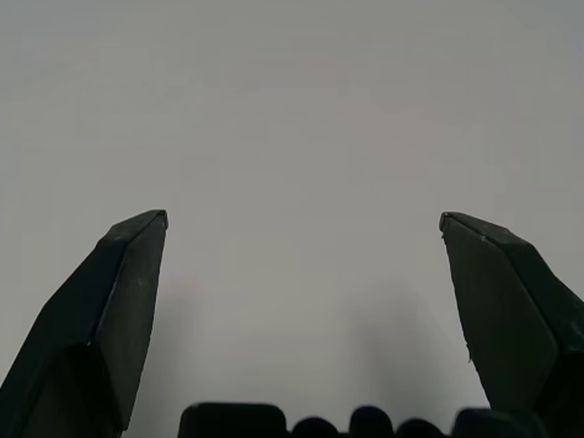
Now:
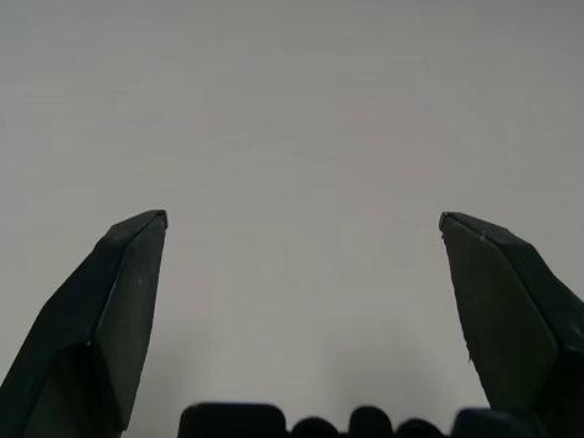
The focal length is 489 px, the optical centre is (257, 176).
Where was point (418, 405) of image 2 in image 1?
[331, 342]
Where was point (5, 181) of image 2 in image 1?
out of view
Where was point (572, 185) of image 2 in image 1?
[450, 77]
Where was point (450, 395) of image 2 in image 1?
[361, 323]
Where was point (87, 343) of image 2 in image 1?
on the gripper
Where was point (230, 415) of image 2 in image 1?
on the gripper
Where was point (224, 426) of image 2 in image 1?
on the gripper
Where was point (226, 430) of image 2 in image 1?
on the gripper
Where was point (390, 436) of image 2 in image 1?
on the gripper
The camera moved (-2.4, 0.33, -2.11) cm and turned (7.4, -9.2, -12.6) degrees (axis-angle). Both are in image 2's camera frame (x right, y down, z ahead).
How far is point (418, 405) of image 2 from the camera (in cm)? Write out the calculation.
Same point in image 1: (331, 342)
Lens distortion: small
Without the rotation = (331, 342) rotated by (-7.4, 9.2, 12.6) degrees = (371, 445)
Shift in x = 371 - 418 = -47 px
Pixels from centre = 371 - 257 = 114 px
Depth = (focal length * move right - pixels from centre * move ahead) / shift = (489 * (-2.4) - 114 * (-2.11)) / (-47) = (-1173.6 - (-240.54)) / (-47) = -933.06 / (-47) = 19.9 cm
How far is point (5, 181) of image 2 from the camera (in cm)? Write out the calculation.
Same point in image 1: out of view, so can't triangulate
Depth ~ 30.5 cm
